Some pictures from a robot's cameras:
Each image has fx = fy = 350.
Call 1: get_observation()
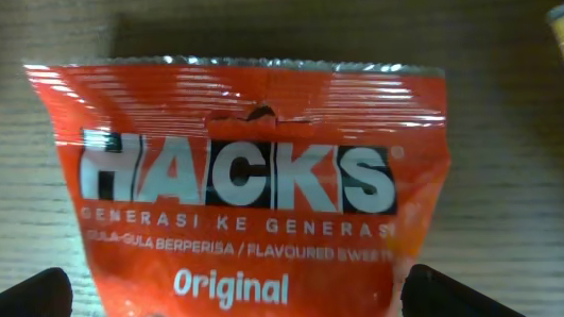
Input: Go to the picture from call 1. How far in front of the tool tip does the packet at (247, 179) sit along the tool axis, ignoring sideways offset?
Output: 7 millimeters.
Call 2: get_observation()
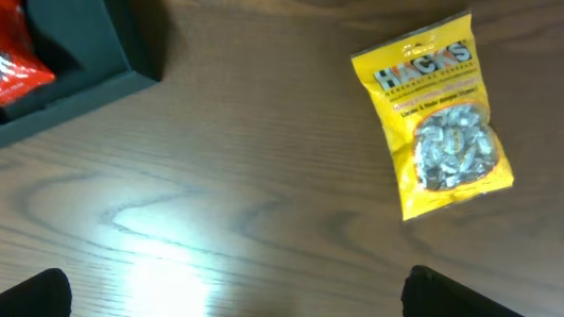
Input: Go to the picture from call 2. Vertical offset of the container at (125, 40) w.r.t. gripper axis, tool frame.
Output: Up 48 millimeters.
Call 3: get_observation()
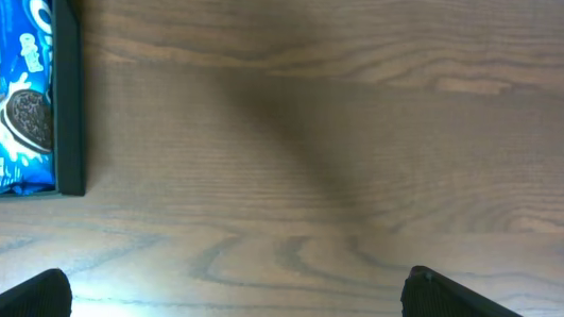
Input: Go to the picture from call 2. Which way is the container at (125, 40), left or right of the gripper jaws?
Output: Left.
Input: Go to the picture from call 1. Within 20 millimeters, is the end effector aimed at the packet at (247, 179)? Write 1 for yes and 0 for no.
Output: 0
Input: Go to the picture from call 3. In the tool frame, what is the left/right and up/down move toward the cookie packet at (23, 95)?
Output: Left 151 millimeters, up 17 millimeters.
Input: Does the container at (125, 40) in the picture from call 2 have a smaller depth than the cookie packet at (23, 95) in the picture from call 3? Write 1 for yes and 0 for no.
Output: 0
